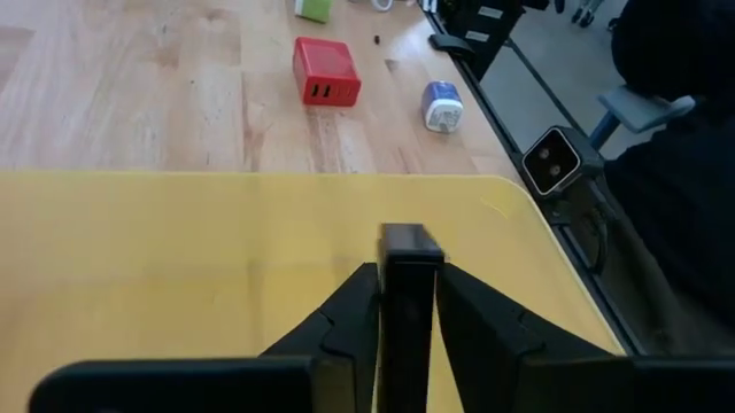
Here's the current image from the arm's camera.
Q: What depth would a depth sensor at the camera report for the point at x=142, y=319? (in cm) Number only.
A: 17.2
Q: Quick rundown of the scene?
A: It's a light wooden tabletop with a big yellow surface covering the near part. Some small items sit past it, including a red block with ports and a blue and white container. A dark device with a square face is off the right edge of the table, and black gripper fingers are in the foreground.
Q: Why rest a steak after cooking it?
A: Resting lets the juices settle so less runs out when you cut it.
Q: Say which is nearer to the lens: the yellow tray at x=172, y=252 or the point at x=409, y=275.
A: point at x=409, y=275
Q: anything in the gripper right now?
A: Yes, a black rectangular block-like object is between the fingers.
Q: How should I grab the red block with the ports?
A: Grip it by two opposite flat sides and keep the fingers off the ports.
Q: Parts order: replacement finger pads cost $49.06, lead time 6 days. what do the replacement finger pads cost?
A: They cost $49.06.
